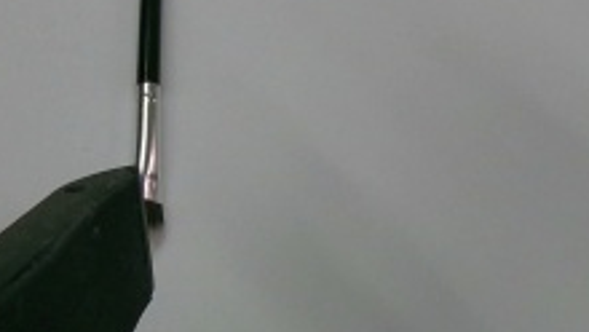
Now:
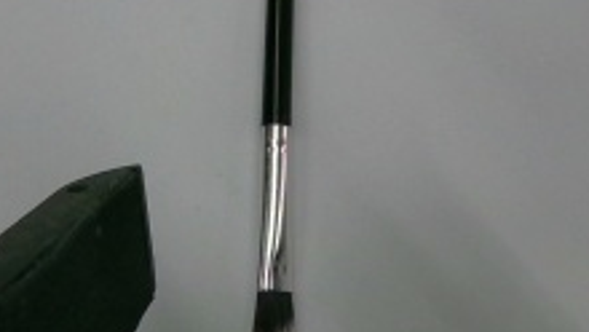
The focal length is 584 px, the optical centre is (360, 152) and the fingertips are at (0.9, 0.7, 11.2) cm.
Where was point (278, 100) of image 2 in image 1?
[148, 64]
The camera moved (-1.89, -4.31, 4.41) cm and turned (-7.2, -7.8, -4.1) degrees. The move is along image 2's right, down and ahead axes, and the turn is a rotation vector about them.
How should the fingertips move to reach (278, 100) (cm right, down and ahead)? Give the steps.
In image 1: (148, 64)
Lens distortion: small
With the camera's turn undone = (148, 64) rotated by (7.2, 7.8, 4.1) degrees = (239, -20)
Disparity in y = -20 − 100 = -120 px
Pixels from centre = -20 − 152 = -172 px
Depth = (focal length × move down − pixels from centre × move ahead) / disparity = (584 × (-4.31) − (-172) × 4.41) / (-120) = (-2517.04 − (-758.52)) / (-120) = -1758.52 / (-120) = 14.7 cm
Right of the camera = (x − centre x) × depth / focal length = (278 − 360) × 14.7 / 584 = -2.1 cm
Down from the camera = (y − centre y) × depth / focal length = (100 − 152) × 14.7 / 584 = -1.3 cm
From the fingertips = (right, down, depth) − fingertips = (-2.1, -1.3, 14.7) − (0.9, 0.7, 11.2) = (-3.0, -2.0, 3.5) cm
If I closed now, would that point be between the fingertips? no
